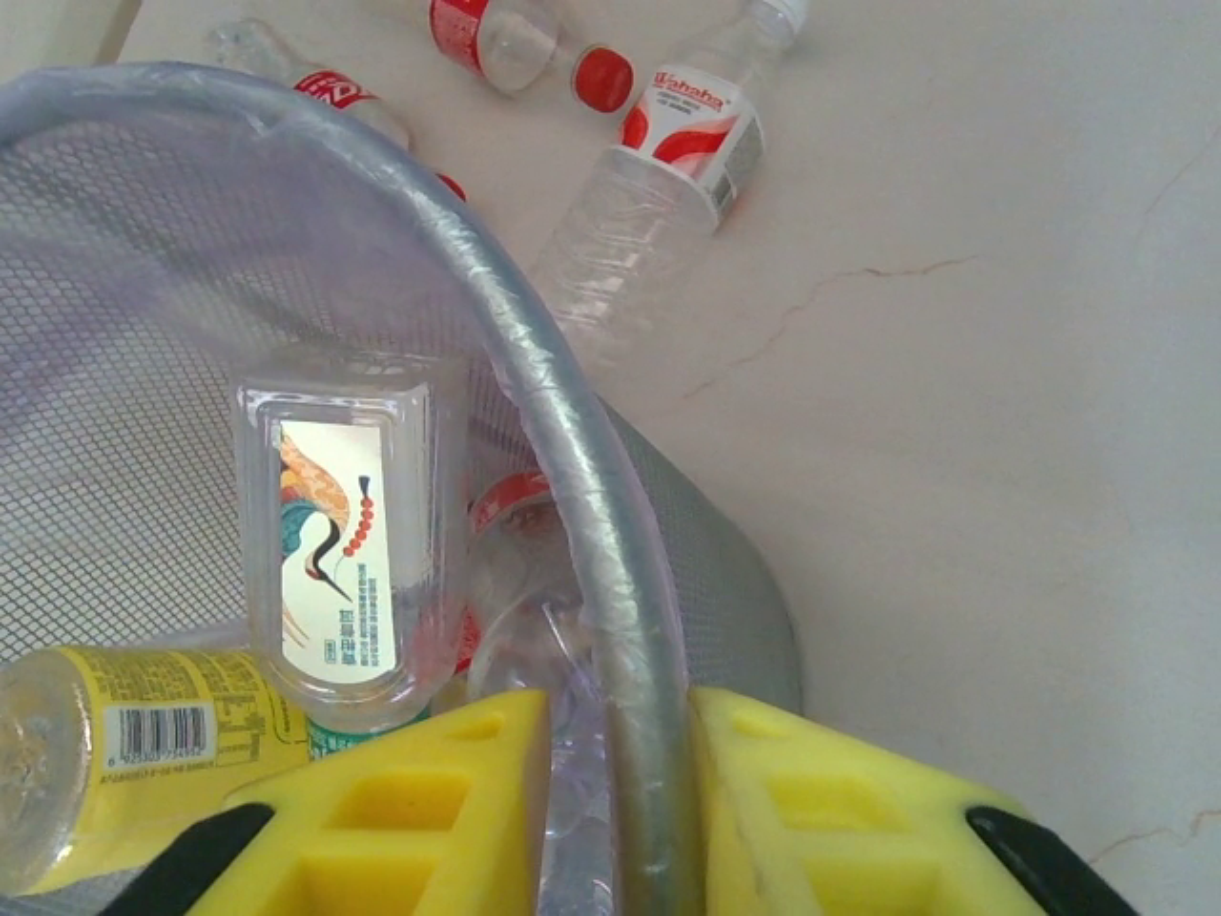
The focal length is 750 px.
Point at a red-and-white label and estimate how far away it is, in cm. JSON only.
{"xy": [693, 123], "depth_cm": 34.5}
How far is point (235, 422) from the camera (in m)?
0.20
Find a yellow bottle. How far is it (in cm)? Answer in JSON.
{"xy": [124, 743], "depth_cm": 21.2}
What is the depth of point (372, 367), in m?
0.21
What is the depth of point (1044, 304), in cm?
33.1
